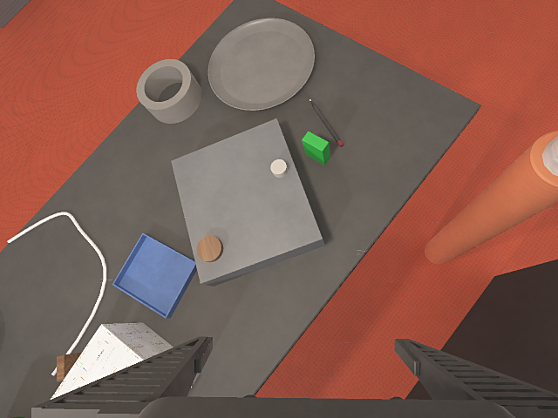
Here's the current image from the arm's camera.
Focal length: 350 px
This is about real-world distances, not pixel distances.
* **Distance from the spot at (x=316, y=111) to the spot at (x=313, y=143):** 9.8 centimetres
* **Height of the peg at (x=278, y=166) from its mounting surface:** 1.3 centimetres
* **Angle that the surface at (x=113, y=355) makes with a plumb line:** 90°
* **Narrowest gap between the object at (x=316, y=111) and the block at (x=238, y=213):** 6.8 centimetres
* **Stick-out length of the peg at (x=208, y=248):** 1.0 centimetres
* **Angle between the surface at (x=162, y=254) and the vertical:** 90°
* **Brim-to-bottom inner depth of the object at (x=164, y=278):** 1.3 centimetres
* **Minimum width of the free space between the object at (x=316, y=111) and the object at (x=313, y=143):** 2.3 centimetres
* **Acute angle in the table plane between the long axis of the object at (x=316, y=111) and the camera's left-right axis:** 62°
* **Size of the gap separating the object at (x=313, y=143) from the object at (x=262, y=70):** 9.6 centimetres
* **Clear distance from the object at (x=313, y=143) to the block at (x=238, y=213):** 2.4 centimetres
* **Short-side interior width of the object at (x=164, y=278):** 9.2 centimetres
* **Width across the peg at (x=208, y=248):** 3.8 centimetres
